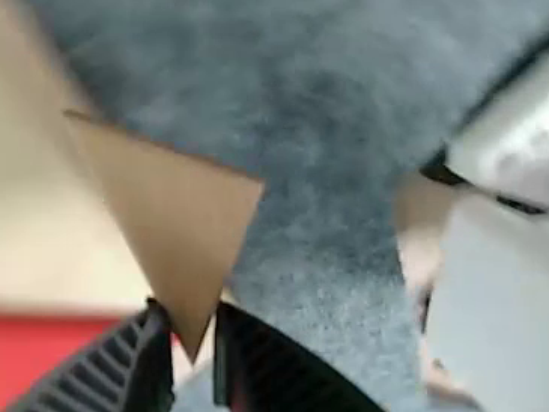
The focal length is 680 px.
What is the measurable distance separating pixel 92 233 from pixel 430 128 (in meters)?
0.092

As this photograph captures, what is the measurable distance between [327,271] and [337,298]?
10mm

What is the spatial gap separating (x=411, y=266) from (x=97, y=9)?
0.113 meters

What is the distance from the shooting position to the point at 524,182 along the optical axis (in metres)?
0.178

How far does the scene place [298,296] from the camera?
19.7 cm

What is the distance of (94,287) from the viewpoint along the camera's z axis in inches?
6.79

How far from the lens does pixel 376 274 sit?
0.199m

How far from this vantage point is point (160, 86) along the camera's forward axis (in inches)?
6.26

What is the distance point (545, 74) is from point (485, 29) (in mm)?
20

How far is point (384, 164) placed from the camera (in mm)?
183

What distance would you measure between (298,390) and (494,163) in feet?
0.313

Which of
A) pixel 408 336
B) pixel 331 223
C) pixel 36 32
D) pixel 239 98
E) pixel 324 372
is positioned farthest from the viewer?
pixel 408 336

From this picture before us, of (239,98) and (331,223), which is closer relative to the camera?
(239,98)

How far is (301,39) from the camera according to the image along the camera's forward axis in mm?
163

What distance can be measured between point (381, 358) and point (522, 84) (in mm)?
92

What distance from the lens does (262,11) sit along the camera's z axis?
15.7 centimetres

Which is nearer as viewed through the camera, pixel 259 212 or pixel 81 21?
pixel 81 21

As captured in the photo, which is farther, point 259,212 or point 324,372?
point 259,212

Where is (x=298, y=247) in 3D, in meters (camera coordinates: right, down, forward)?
(0.007, 0.011, 0.189)

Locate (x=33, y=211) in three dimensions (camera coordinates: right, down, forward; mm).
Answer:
(-57, 1, 159)

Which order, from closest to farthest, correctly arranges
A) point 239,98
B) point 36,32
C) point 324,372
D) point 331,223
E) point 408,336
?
point 324,372
point 36,32
point 239,98
point 331,223
point 408,336

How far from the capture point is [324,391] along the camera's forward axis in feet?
0.335

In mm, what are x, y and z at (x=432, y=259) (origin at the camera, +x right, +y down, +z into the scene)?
(46, 15, 200)
